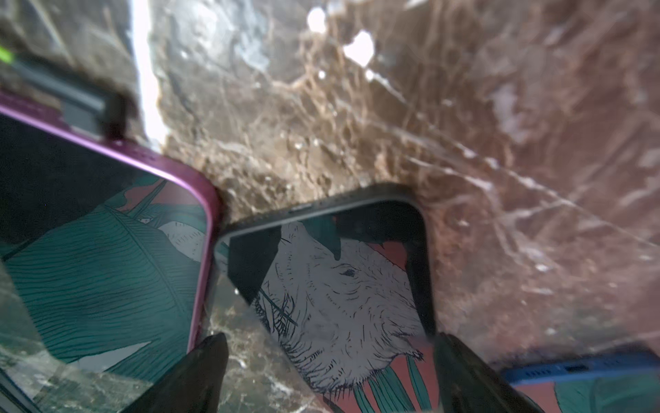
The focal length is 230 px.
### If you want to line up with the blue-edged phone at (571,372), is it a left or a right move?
right

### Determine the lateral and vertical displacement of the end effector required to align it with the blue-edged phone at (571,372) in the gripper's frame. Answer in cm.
The in-plane displacement from the gripper axis to the blue-edged phone at (571,372) amounts to 11.9 centimeters to the right and 2.8 centimeters down.

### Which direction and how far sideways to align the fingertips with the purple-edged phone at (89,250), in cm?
Roughly 8.9 centimeters to the left for the purple-edged phone at (89,250).

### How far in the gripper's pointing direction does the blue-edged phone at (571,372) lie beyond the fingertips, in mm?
About 7 millimeters along the axis.

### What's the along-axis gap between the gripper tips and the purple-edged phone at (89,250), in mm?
I'd say 8 millimeters.

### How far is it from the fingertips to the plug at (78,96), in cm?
About 10.6 centimeters from the plug at (78,96).

